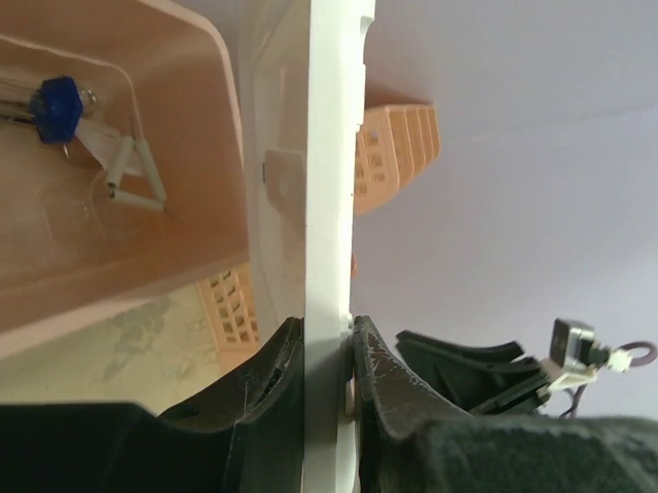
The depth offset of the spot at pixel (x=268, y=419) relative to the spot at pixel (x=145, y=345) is -41 centimeters.
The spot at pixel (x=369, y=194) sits 44 centimeters from the camera.
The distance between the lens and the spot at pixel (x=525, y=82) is 62 centimeters.
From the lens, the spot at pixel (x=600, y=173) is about 76 centimeters away.
